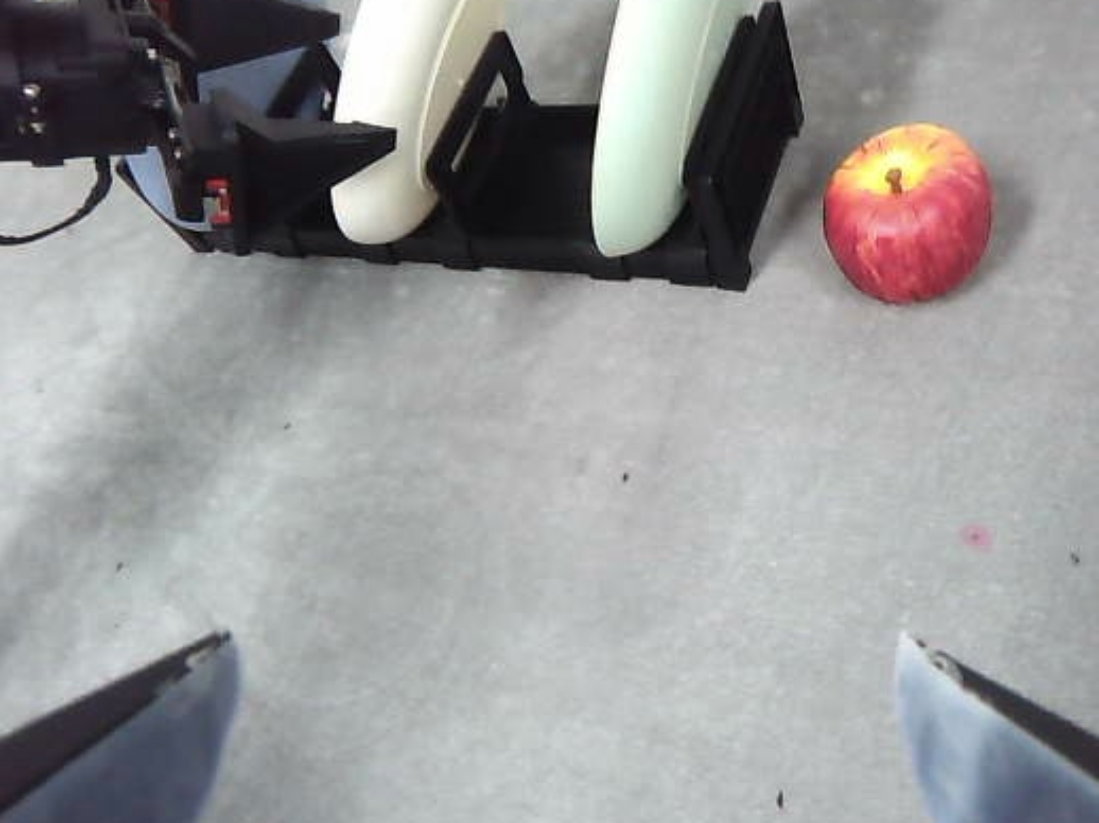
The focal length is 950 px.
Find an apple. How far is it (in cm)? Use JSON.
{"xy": [909, 196], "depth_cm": 40.6}
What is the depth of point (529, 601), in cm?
44.5
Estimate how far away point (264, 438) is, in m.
0.56
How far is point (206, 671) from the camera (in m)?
0.11
